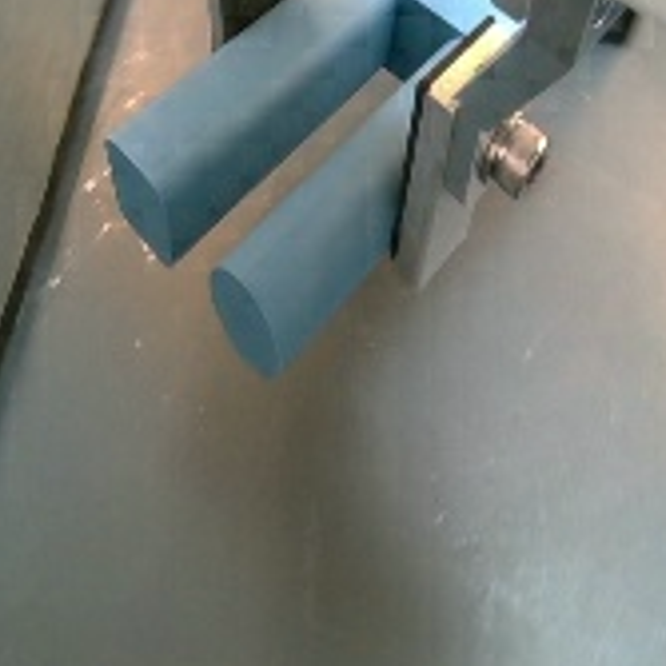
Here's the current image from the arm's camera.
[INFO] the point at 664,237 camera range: 0.23 m
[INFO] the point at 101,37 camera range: 0.26 m
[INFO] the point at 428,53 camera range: 0.17 m
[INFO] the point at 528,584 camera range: 0.18 m
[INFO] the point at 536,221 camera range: 0.23 m
